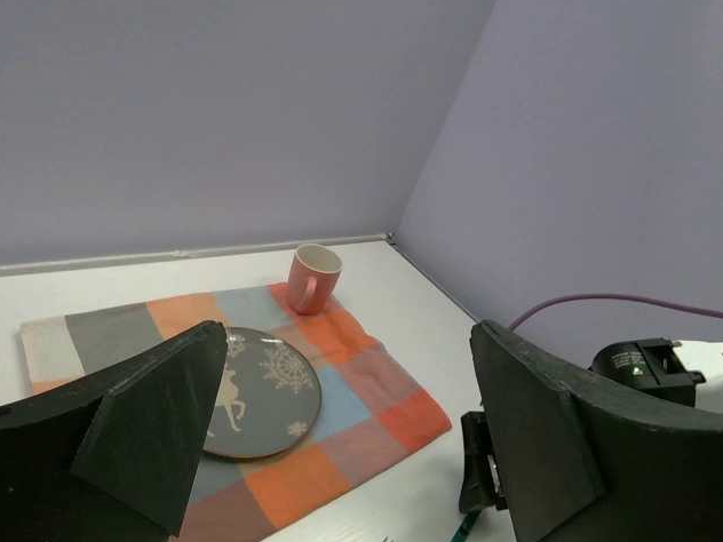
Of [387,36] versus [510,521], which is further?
[387,36]

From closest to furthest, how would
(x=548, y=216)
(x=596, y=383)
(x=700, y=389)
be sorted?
(x=596, y=383) → (x=700, y=389) → (x=548, y=216)

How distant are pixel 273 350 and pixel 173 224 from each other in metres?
0.30

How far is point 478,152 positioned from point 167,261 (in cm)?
65.8

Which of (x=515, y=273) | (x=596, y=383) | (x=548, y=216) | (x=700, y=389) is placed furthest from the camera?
(x=515, y=273)

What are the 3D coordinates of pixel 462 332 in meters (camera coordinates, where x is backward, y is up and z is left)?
(-0.889, -0.122, -0.202)

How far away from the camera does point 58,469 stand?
0.229 feet

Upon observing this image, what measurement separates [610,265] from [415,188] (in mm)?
482

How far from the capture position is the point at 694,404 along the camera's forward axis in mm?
362

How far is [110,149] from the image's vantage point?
63.9cm

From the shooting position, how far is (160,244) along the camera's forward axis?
0.78 m

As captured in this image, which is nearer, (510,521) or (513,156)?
(510,521)

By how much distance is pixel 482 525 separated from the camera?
54.8cm

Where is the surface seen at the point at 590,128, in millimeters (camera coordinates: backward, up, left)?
(-783, 251, -405)

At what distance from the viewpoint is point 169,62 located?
61.5cm

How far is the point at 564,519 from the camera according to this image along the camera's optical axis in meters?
0.08

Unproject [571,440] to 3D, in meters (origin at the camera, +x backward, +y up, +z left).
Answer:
(-0.079, -0.031, -0.038)

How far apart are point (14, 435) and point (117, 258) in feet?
2.48

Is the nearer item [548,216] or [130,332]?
[130,332]

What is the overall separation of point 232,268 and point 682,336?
77.1 centimetres

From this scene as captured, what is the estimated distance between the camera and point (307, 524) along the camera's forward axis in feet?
1.57

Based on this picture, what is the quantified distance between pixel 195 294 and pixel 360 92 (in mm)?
470

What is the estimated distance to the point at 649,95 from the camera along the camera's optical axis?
0.71 m
